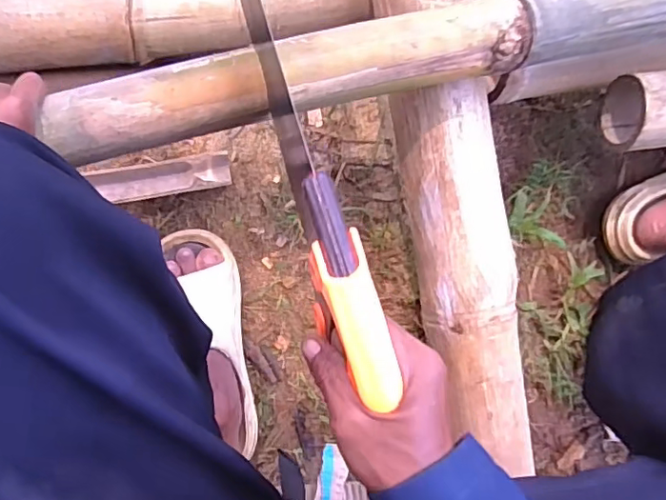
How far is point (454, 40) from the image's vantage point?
0.47m

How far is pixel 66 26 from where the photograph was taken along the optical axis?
50.3 cm

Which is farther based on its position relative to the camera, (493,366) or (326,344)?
(493,366)

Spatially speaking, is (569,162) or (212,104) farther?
(569,162)

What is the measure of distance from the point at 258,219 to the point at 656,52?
0.42 metres

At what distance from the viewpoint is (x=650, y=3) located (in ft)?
1.66

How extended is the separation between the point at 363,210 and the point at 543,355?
285 mm

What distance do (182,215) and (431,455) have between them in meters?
0.41

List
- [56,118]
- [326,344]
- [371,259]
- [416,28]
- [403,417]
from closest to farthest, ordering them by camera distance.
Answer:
[403,417], [326,344], [56,118], [416,28], [371,259]

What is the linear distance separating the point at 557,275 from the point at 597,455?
227mm

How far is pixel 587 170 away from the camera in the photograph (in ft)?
2.41

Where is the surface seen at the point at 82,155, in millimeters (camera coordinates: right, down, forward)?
(-195, -72, 416)

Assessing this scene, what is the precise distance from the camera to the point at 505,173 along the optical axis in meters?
0.72

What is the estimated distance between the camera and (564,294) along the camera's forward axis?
730 millimetres

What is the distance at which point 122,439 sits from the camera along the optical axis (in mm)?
271

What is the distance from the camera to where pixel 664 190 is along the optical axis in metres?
0.70

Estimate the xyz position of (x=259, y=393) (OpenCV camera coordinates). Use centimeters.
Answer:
(-9.0, 17.1, 65.4)

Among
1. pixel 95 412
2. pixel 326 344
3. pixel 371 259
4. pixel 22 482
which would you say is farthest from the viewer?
pixel 371 259

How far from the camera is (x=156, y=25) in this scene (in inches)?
20.98

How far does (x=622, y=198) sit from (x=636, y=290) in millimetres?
116

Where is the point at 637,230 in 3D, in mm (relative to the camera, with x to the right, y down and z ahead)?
(345, -20, 706)

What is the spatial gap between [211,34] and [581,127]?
46.7 centimetres

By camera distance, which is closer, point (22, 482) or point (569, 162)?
point (22, 482)
